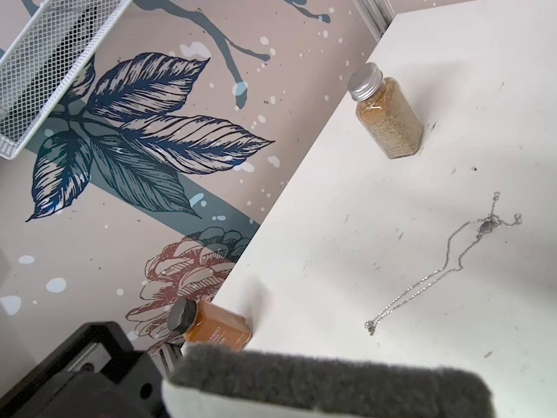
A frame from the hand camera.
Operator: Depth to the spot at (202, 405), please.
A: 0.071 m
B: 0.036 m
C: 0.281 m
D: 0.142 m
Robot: A
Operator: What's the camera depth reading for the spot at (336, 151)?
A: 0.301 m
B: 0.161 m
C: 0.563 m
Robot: C
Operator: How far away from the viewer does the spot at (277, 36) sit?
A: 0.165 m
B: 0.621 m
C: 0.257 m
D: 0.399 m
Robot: B
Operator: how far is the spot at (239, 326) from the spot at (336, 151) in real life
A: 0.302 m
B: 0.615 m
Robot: A
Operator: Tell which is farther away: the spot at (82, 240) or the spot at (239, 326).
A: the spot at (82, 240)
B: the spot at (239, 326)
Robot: A
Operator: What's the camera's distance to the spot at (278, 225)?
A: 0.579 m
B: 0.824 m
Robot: A
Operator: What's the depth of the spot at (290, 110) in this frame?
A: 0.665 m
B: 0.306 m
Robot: A
